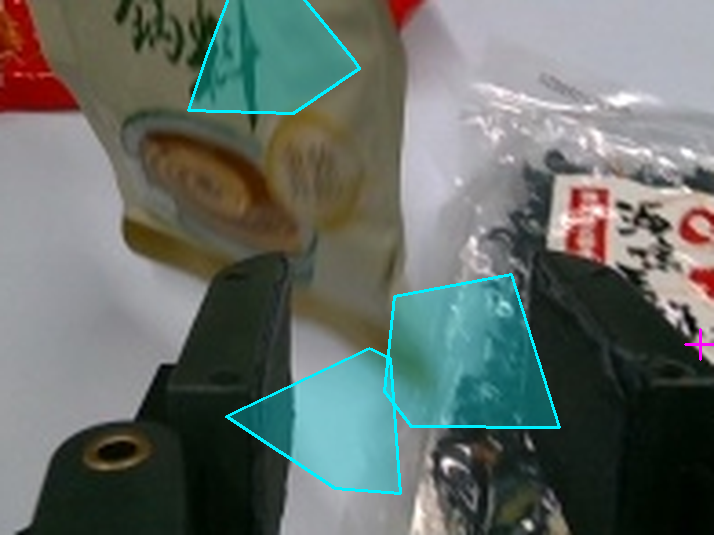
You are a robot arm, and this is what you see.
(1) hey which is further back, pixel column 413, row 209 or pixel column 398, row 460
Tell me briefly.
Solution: The farther one is pixel column 413, row 209.
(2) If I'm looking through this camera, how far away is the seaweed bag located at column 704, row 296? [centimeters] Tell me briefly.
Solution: 25.3 cm.
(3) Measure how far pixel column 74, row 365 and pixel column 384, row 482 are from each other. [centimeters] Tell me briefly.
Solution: Roughly 10.8 cm.
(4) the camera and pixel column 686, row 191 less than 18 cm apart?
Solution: nope
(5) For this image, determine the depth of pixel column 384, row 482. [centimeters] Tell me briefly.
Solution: It's 23.2 cm away.
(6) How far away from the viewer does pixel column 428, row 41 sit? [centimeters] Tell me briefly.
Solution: Maybe 37.9 cm.
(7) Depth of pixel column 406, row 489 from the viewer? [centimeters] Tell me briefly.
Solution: Roughly 22.0 cm from the viewpoint.
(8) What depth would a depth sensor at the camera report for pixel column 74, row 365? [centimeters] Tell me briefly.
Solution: Looks like 25.7 cm.
